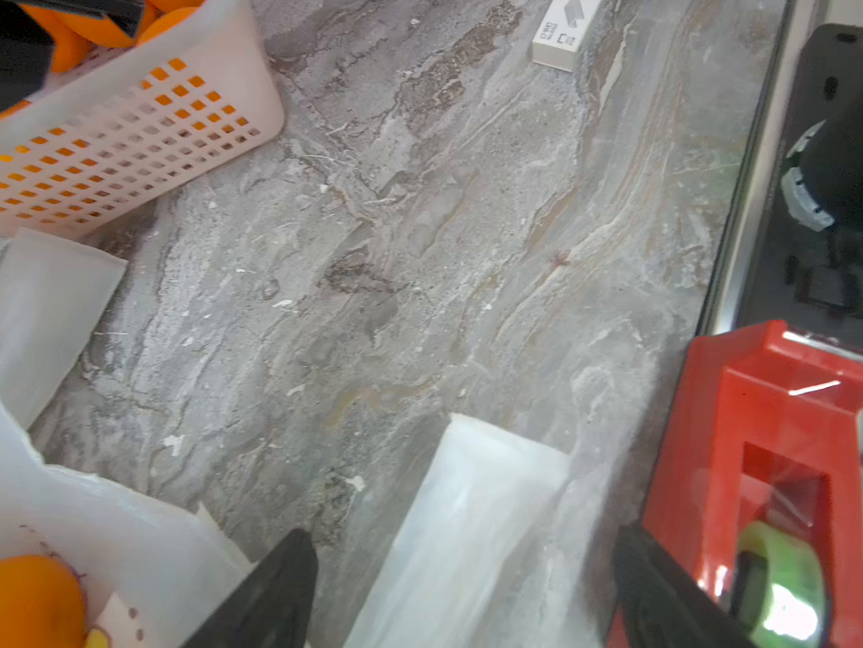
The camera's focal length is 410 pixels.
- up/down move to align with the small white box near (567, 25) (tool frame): Up 13 cm.
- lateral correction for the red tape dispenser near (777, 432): Right.
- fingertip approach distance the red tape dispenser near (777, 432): 6 cm.
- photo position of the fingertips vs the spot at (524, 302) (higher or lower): Lower.
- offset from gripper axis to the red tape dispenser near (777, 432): Right 12 cm and down 2 cm.
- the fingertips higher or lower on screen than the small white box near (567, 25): Lower.
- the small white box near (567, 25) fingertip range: 30 cm.
